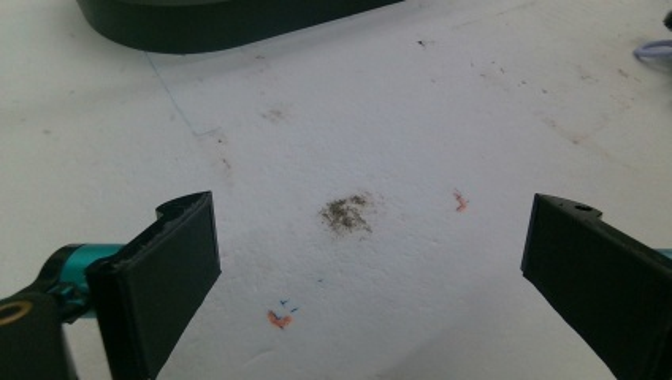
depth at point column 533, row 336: 0.134 m
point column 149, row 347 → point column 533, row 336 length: 0.135 m
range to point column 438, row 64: 0.235 m
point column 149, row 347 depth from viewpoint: 0.063 m
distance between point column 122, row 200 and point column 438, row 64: 0.206 m
